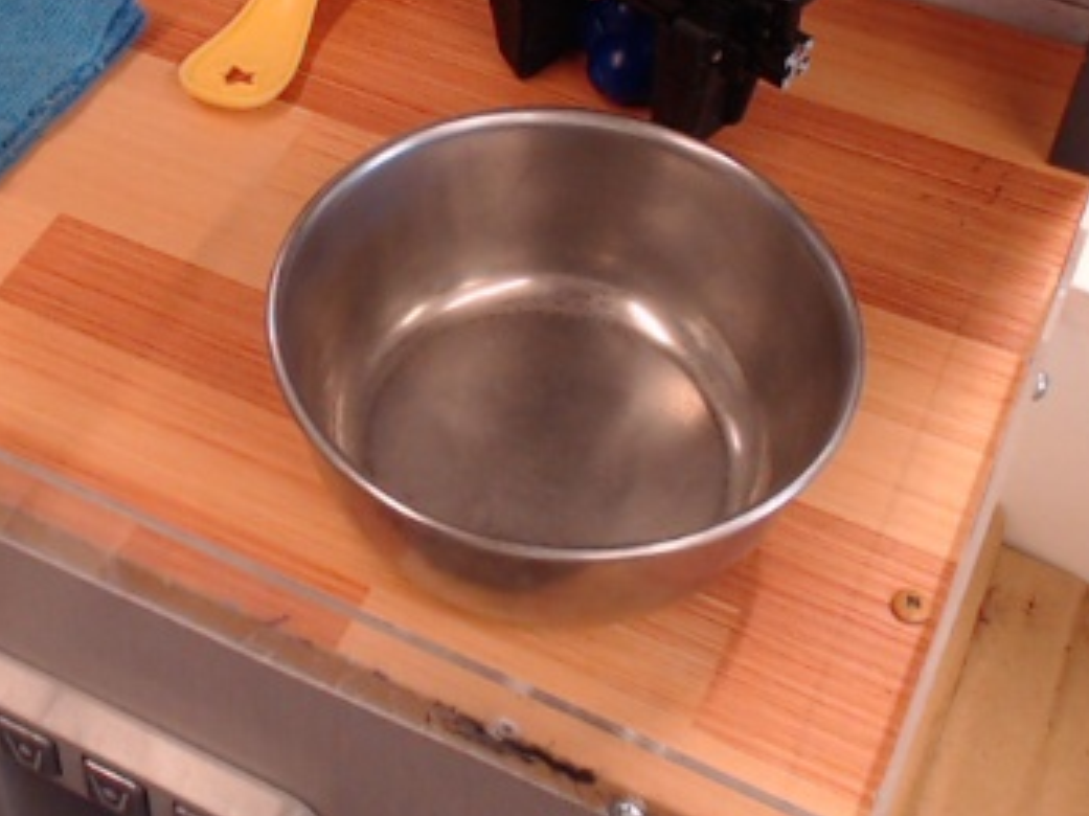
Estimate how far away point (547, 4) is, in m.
0.493
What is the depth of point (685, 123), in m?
0.460
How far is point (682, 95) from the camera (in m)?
0.454
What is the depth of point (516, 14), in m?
0.488
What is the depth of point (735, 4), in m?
0.437
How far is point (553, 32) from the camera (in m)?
0.502
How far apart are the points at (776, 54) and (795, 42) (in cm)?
0.6
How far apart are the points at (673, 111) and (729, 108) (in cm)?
2.6
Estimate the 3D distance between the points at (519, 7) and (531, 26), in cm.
0.9
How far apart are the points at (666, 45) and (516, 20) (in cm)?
5.4
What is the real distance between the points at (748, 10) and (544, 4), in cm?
6.7
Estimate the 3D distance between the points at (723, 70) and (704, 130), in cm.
2.0
